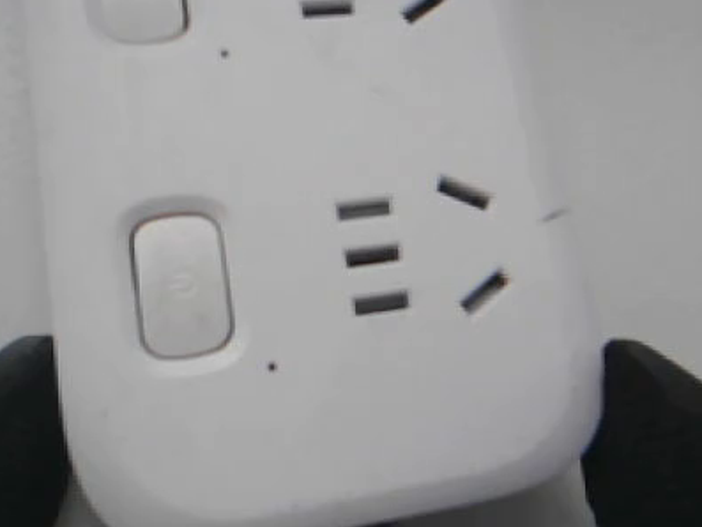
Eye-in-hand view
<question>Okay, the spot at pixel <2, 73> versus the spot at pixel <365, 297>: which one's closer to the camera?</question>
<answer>spot at pixel <365, 297></answer>
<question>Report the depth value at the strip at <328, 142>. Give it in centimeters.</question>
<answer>10.4</answer>
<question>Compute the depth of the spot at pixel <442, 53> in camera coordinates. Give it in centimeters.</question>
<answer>11.0</answer>
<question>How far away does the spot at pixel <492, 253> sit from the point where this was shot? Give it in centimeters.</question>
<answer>10.6</answer>
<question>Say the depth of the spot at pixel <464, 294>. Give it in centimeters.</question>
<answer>10.4</answer>
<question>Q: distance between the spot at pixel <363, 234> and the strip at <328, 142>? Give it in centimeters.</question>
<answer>1.2</answer>
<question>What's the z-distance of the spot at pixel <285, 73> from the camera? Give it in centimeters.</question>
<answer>10.5</answer>
